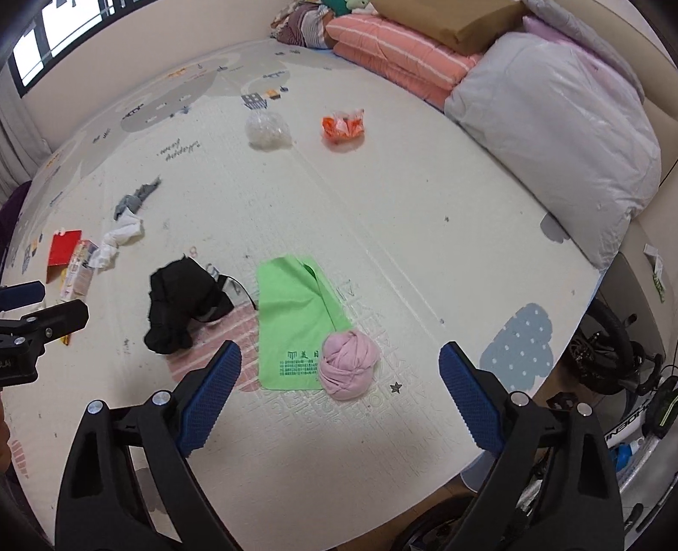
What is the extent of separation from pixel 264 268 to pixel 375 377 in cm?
19.3

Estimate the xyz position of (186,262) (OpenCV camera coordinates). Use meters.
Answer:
(-0.185, -0.016, 0.283)

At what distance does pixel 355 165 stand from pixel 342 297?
0.788 feet

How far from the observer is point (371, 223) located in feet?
1.21

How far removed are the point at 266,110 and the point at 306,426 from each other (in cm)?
61.4

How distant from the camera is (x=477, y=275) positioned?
13.14 inches

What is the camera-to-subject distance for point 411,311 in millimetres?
310

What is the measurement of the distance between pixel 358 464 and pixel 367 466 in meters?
0.01

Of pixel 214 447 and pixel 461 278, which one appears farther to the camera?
pixel 461 278

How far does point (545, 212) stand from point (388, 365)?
443 mm

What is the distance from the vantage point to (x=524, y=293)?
32.1 centimetres

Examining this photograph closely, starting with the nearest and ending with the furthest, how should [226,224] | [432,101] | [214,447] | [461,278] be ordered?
1. [214,447]
2. [461,278]
3. [226,224]
4. [432,101]

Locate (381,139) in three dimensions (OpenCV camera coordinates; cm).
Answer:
(8.4, -26.6, 46.2)

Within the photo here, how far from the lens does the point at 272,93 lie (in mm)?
544

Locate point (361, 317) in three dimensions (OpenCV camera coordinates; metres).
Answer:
(0.026, 0.049, 0.307)

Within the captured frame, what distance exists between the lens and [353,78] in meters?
0.60

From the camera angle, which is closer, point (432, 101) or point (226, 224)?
point (226, 224)

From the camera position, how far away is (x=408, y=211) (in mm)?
380

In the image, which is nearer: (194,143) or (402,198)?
(402,198)

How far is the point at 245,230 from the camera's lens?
0.36 m

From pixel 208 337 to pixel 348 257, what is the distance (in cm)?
20.8

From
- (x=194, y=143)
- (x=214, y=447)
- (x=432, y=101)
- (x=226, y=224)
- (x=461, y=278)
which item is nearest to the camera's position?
(x=214, y=447)

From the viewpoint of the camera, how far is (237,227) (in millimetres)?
362
